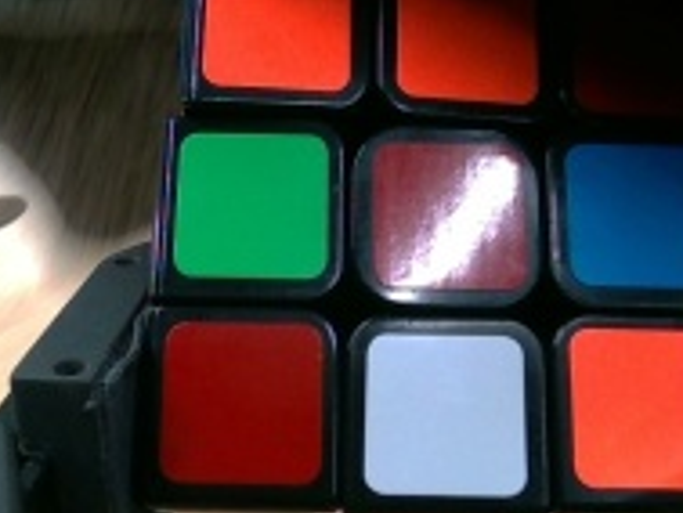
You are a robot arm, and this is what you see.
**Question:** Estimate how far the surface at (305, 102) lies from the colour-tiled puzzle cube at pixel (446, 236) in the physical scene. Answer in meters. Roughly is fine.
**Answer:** Close to 0.02 m.

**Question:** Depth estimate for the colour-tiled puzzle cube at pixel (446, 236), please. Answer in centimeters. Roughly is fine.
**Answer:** Somewhere near 9 cm.

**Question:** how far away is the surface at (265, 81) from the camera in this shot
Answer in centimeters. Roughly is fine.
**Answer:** Close to 9 cm.

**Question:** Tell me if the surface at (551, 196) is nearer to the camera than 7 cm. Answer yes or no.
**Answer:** No

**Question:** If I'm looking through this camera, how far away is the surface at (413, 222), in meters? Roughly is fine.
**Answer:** It's 0.09 m away.

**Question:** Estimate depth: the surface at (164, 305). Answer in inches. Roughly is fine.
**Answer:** I'd say 3 in.

